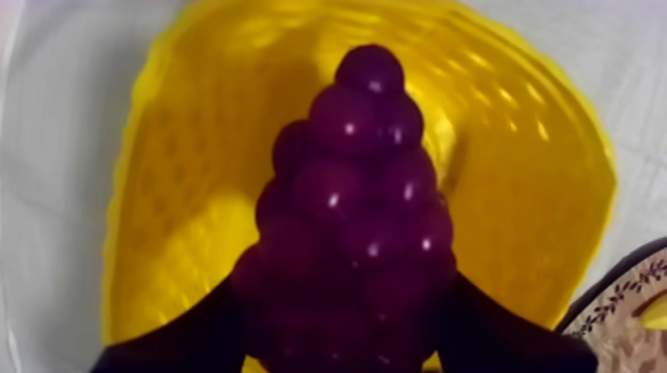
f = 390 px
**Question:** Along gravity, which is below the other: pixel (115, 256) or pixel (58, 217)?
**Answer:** pixel (58, 217)

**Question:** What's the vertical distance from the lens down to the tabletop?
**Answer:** 9.3 inches

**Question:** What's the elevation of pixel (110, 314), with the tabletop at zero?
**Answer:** 4.4 inches

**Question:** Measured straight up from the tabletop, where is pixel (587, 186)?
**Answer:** 4.0 inches

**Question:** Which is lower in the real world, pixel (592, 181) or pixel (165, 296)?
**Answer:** pixel (165, 296)

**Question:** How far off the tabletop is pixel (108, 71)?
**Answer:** 0.0 inches

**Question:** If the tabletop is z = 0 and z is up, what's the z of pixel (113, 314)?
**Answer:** 4.3 inches

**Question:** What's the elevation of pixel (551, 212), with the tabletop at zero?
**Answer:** 3.3 inches

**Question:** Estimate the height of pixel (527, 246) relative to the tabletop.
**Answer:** 3.1 inches

